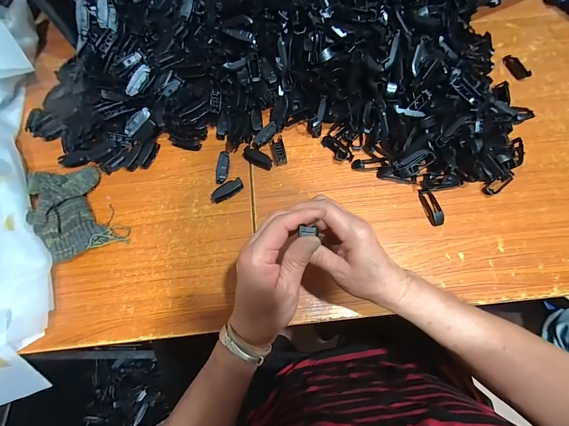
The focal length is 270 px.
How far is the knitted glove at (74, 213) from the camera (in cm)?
38.9
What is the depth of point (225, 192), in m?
0.397
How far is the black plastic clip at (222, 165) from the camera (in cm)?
41.4
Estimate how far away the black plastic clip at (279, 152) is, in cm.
42.4
